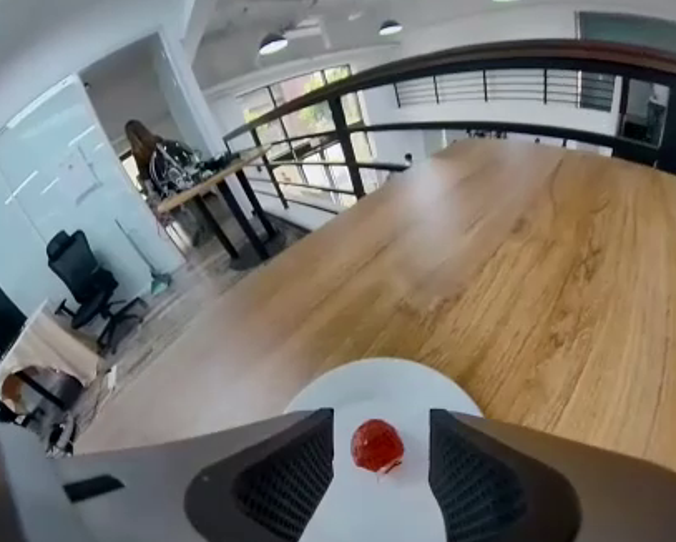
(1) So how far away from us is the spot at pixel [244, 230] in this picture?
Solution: 1.91 m.
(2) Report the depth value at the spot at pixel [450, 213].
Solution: 0.31 m.
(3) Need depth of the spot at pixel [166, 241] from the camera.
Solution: 2.53 m.
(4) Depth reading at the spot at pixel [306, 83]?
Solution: 5.16 m.
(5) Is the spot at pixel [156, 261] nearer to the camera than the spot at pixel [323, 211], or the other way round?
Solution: The spot at pixel [323, 211].
